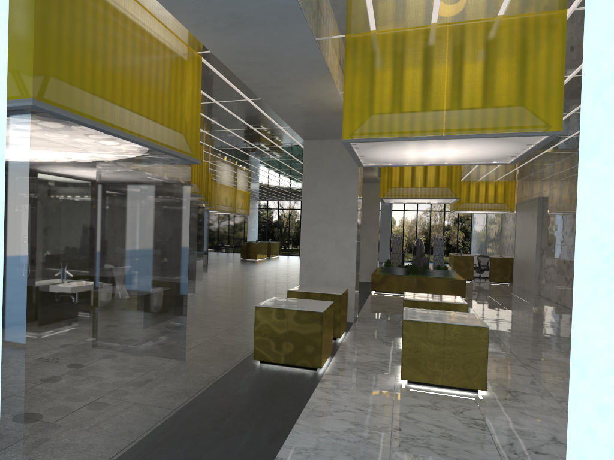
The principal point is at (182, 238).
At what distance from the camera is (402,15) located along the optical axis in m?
7.71

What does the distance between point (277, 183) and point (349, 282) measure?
21.1 m

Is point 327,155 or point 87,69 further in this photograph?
point 327,155

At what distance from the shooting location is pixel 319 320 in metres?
9.36

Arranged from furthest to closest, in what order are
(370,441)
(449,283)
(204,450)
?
(449,283) > (370,441) > (204,450)

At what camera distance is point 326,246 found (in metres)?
15.2

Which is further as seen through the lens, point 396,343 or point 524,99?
point 396,343

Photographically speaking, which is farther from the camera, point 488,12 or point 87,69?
point 488,12

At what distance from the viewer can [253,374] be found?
9.20 metres

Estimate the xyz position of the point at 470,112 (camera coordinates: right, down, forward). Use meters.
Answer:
(4.42, -1.92, 7.86)

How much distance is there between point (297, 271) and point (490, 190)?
12193 millimetres

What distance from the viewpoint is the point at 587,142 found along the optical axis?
0.49 metres

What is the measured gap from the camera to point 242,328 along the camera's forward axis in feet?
44.2

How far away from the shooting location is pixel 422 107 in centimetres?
812

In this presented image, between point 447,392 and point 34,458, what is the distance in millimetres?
6692

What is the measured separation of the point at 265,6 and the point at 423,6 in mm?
2694

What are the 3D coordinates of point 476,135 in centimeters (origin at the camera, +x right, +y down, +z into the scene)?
(451, -158, 784)

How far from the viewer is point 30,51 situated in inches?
216

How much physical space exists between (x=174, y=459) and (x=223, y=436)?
902mm

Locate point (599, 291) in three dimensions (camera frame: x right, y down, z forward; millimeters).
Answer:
(398, 52, 489)

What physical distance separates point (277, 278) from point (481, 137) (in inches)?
818

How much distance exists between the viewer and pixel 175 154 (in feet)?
29.1

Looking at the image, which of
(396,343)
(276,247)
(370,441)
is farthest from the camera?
(276,247)
